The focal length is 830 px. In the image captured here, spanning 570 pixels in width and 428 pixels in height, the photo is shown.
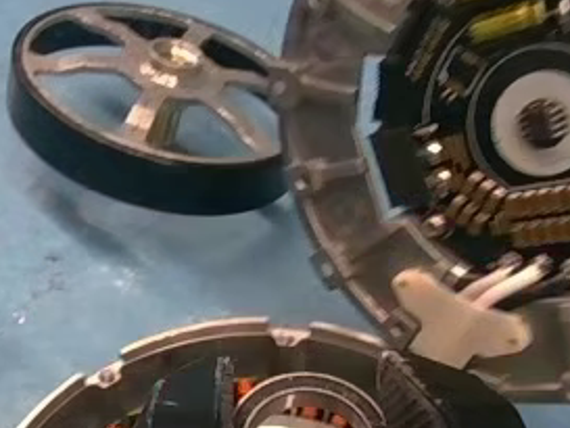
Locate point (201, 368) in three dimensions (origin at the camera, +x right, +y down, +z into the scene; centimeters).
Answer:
(-1.0, 1.8, 9.6)

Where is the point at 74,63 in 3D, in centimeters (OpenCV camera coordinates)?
(-6.0, -4.2, 23.4)

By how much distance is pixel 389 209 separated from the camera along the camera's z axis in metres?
0.157

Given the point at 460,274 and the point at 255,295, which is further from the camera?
the point at 255,295

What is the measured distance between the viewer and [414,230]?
154 millimetres

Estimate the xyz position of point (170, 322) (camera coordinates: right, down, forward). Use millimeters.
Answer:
(-29, 28, 208)

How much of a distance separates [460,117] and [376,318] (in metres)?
0.040

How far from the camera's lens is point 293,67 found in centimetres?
15.4

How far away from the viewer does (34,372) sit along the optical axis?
19.0 centimetres

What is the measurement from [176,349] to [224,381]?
6.6 centimetres

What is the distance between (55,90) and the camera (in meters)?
0.274

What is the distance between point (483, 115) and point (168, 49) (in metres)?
0.125

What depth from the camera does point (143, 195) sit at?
21.4 centimetres

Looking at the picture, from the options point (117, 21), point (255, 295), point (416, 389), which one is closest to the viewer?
point (416, 389)

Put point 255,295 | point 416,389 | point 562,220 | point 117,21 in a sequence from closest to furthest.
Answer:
point 416,389 → point 562,220 → point 255,295 → point 117,21

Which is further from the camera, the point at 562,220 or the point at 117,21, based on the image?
the point at 117,21

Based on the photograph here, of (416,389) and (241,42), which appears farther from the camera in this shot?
(241,42)

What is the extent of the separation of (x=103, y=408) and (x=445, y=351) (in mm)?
64

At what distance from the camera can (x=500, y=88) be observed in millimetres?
143

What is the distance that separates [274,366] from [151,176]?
7.0cm

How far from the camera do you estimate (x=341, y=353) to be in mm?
161

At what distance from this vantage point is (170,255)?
0.743ft

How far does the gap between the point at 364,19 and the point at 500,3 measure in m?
0.022
